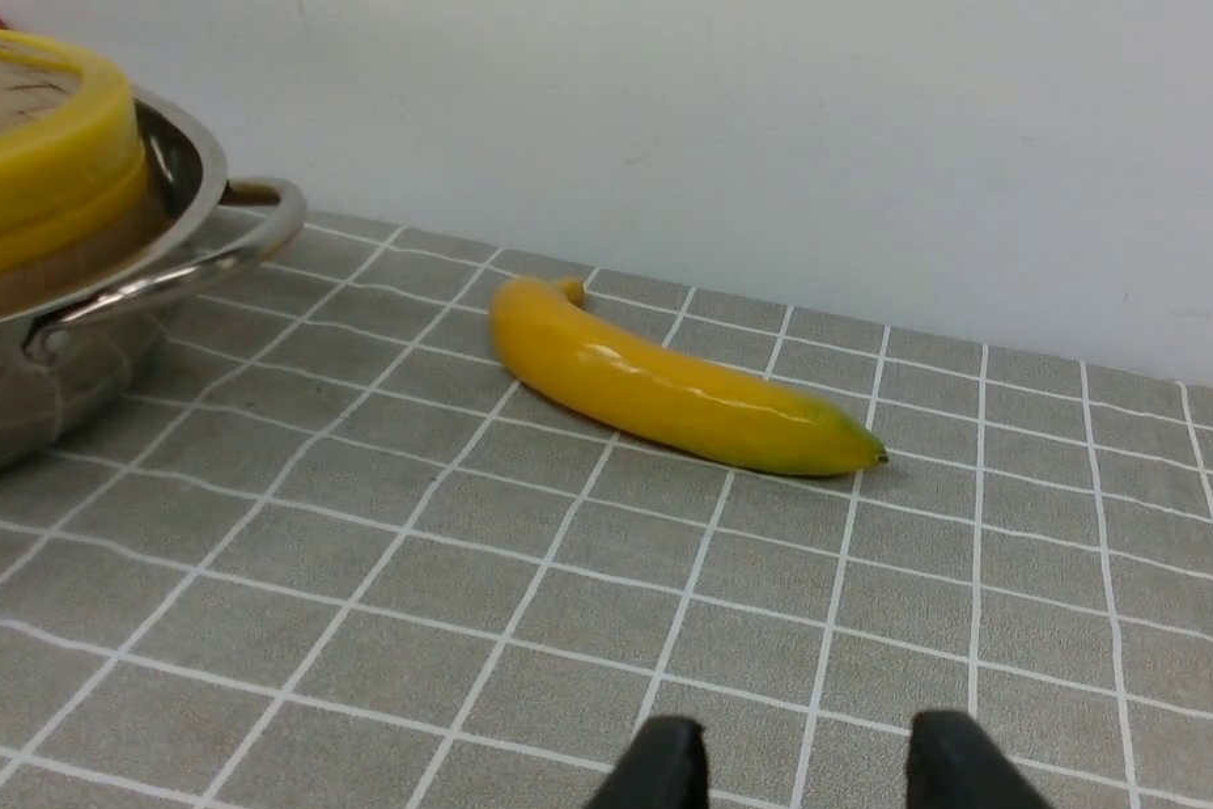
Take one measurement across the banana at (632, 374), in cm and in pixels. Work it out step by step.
Actual size ≈ 16.7 cm
Edge pixels: (491, 306), (841, 474)
Size in the image = √((841 - 491)² + (474 - 306)²) = 388 px
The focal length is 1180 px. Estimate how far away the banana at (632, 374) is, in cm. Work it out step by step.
Depth = focal length · actual size / size in the image = 1180 · 16.7 / 388 = 50.8 cm
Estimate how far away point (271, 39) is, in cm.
57.8
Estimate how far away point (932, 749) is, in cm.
10.6
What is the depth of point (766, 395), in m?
0.461
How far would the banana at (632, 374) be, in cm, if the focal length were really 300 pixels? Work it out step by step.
Depth = focal length · actual size / size in the image = 300 · 16.7 / 388 = 12.9 cm
